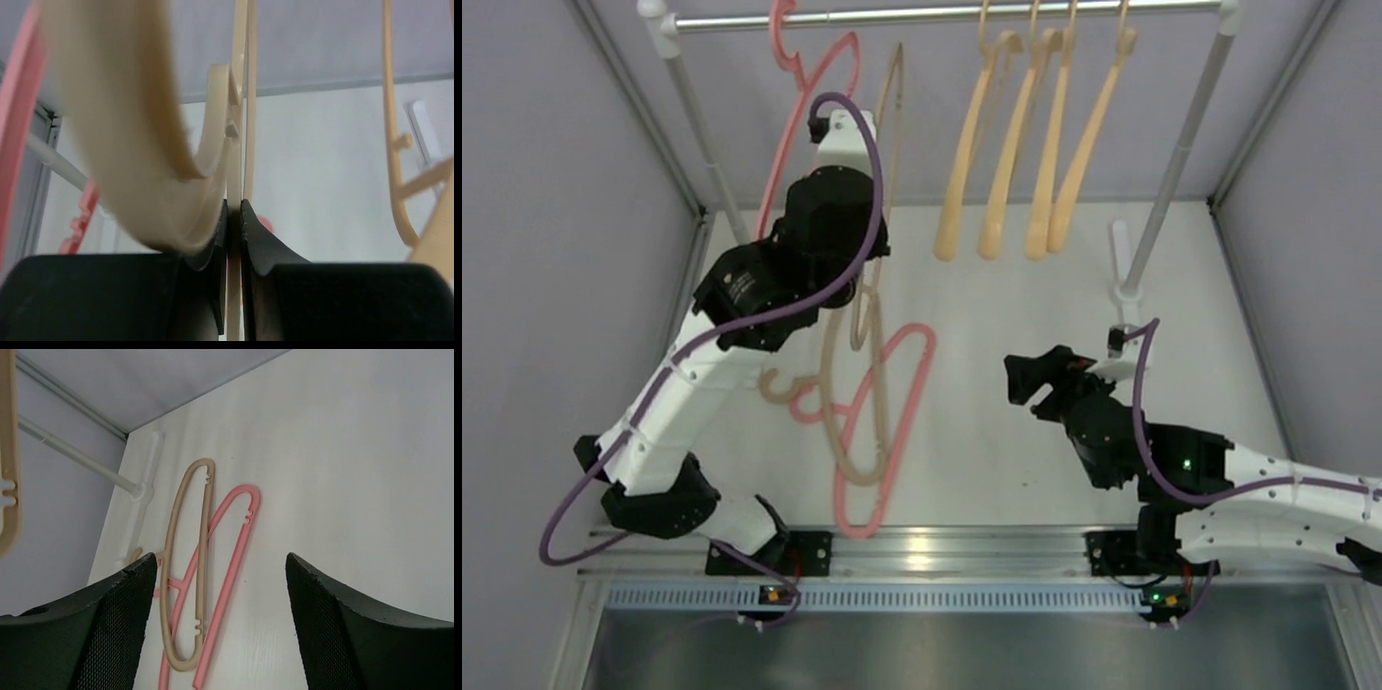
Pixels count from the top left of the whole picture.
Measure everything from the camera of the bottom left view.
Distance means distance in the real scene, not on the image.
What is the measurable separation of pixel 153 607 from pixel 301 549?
314mm

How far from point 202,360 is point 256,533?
1.548ft

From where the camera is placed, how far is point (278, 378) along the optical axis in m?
0.582

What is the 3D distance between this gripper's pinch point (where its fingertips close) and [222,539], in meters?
0.354

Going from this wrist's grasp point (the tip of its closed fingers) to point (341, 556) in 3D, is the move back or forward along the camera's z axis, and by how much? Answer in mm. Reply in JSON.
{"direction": "forward", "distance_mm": 223}

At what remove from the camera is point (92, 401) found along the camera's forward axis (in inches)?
32.62

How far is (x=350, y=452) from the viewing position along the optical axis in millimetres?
422

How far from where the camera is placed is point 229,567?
0.457 meters

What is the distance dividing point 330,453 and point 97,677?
44.1 centimetres

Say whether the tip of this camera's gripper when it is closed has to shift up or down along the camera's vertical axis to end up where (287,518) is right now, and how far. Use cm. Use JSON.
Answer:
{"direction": "up", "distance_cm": 2.4}

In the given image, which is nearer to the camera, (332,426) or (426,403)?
(426,403)

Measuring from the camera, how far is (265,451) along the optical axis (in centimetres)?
52.4

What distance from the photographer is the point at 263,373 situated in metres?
0.619

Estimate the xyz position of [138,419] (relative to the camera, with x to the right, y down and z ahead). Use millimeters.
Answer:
(-281, -327, 880)

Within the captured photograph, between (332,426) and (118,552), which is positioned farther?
(118,552)

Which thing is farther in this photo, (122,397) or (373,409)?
(122,397)

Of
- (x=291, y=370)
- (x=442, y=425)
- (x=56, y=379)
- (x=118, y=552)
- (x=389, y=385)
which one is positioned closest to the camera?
(x=442, y=425)

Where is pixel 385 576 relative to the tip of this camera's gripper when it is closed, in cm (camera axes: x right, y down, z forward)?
(19.5, 4.6, 18.4)

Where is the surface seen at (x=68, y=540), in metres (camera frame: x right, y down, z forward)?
(-0.439, 0.054, 0.764)

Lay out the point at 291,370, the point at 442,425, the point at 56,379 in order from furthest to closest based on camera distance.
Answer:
1. the point at 56,379
2. the point at 291,370
3. the point at 442,425

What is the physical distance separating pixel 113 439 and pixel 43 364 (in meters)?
0.268

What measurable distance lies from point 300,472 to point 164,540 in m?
0.317

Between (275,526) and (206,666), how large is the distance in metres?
0.239

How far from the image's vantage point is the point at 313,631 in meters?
0.105

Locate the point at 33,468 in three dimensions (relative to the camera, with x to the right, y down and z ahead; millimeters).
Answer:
(-504, -140, 717)

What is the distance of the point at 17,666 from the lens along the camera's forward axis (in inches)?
2.15

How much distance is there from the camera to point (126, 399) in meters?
0.811
